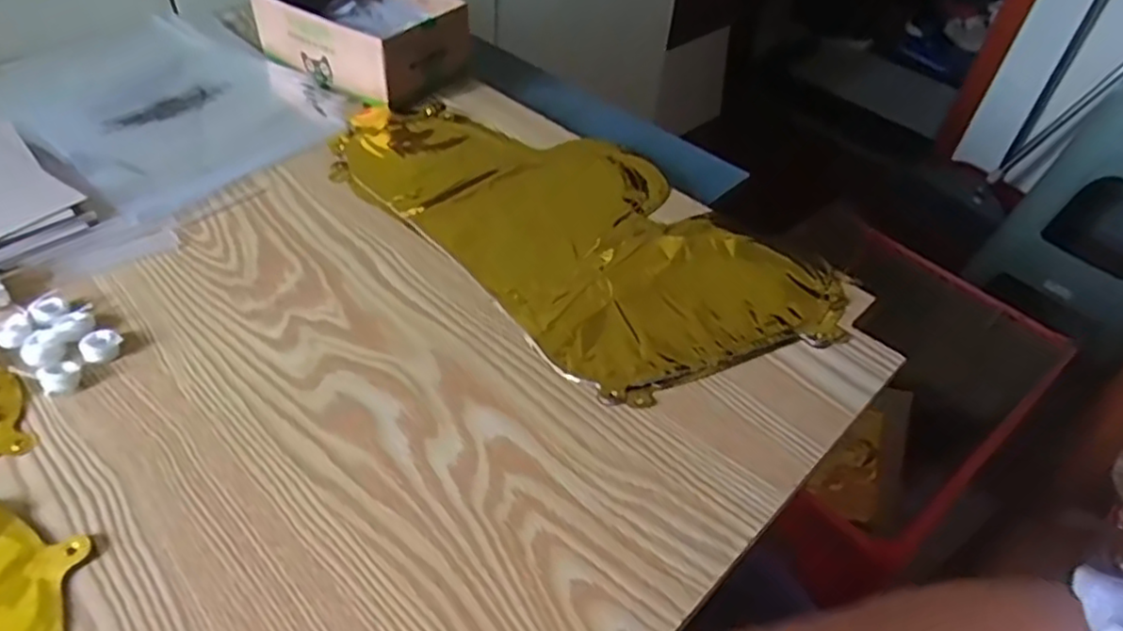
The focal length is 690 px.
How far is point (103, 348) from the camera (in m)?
0.422
